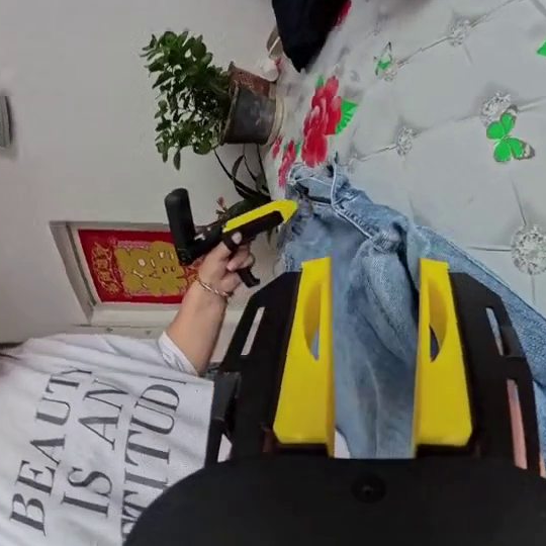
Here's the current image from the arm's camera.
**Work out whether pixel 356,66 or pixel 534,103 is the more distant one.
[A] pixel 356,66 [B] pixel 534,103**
A

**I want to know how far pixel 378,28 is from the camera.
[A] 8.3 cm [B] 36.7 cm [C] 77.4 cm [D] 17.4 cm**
B

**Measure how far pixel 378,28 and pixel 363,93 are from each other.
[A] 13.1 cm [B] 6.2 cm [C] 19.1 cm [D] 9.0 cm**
A

